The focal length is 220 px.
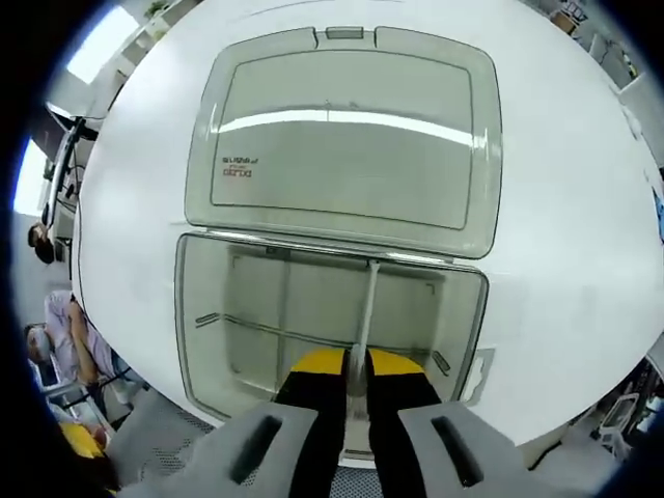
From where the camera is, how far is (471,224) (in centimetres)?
9.4

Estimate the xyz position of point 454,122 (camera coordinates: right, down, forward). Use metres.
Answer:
(0.052, -0.064, 0.085)

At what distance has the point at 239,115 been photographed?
0.306 feet

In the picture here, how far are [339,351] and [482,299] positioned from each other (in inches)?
2.97

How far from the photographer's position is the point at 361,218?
10.1 cm

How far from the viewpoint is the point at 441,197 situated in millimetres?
95

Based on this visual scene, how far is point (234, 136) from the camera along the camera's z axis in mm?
97

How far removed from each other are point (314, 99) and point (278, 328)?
0.14 m

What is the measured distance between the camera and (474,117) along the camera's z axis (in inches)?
3.21

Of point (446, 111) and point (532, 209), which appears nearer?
point (446, 111)

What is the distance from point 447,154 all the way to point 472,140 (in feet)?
0.06

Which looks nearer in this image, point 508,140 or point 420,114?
point 420,114

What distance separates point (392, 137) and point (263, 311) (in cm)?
13.2

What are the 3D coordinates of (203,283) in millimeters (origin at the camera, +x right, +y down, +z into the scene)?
(-93, 20, 117)

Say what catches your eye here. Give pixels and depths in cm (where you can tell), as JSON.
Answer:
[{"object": "open clear plastic box", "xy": [197, 311]}, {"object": "thin translucent plastic divider", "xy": [365, 311], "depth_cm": 12.8}]

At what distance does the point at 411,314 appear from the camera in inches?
5.16

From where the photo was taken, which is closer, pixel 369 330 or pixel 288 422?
pixel 288 422

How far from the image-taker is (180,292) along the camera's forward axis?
0.10 m
